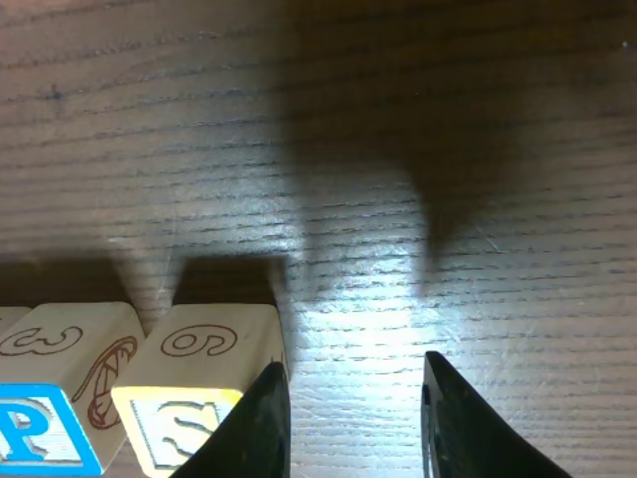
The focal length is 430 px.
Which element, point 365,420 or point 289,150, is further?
point 365,420

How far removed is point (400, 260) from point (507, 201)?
2.8 cm

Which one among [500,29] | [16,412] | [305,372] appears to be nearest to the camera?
[500,29]

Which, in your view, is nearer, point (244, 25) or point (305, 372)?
point (244, 25)

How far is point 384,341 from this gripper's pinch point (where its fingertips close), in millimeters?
24

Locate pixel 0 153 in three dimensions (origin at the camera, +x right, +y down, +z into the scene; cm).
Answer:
(-7.5, -2.0, 10.6)

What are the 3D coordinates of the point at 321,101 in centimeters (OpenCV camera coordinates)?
(0.1, -2.9, 9.0)

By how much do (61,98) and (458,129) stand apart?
0.087 metres

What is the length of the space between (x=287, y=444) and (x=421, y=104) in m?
0.076

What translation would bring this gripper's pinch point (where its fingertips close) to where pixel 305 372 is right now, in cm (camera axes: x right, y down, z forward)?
(-0.9, 0.3, 2.8)

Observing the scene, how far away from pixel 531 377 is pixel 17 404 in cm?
12.5

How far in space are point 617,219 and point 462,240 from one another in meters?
0.034

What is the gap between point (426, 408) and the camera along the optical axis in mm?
91

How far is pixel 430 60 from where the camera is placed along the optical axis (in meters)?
0.083

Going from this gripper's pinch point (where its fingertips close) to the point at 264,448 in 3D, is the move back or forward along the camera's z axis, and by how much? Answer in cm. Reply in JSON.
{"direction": "back", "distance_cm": 2.1}

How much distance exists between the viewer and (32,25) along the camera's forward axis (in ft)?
0.301

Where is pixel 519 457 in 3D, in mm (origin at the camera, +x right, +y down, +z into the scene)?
(26, 28, 54)

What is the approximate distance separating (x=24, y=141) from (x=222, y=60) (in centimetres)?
5.3

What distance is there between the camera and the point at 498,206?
0.308 feet

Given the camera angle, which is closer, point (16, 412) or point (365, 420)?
point (16, 412)

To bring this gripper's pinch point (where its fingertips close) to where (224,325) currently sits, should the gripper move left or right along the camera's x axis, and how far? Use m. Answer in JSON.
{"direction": "left", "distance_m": 0.028}

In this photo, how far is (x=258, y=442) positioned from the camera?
0.229ft

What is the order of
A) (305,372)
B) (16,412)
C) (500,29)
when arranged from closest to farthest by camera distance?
(500,29) → (16,412) → (305,372)

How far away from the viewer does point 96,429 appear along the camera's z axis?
0.339ft

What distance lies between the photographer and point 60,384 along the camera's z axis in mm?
95

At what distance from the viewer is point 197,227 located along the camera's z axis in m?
0.107

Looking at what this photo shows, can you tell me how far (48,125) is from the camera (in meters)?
0.101
